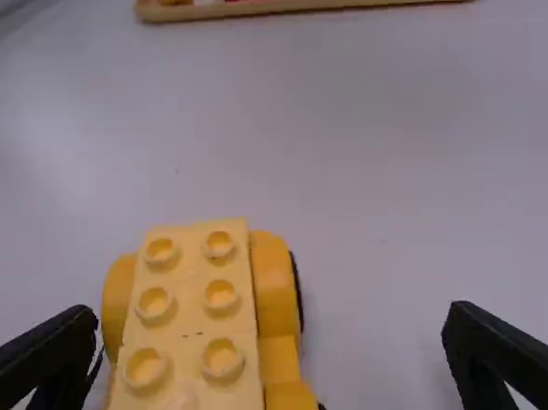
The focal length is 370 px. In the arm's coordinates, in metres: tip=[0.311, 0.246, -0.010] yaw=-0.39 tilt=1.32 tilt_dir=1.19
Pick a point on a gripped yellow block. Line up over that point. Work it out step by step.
Gripped yellow block: pixel (278, 351)
Spot straight below the gripper: (273, 342)
Gap right in the picture ≈ 0.001 m
Gap up in the picture ≈ -0.003 m
Picture right, in the arm's axes = (cos(yaw), sin(yaw)) = (cos(-0.39), sin(-0.39)) = (0.925, -0.380)
Picture up, in the arm's axes = (-sin(yaw), cos(yaw)) = (0.380, 0.925)
Move = gap right · picture right + gap up · picture up = 0.001 · (0.925, -0.380) + (-0.003) · (0.380, 0.925) = (0.000, -0.003) m
New position = tip + move = (0.311, 0.246) + (0.000, -0.003) = (0.311, 0.243) m
Distance to move = √(0.000² + (-0.003)²) = 0.003 m
Already lined up (within 0.02 m)? 0.003 < 0.02, so yes
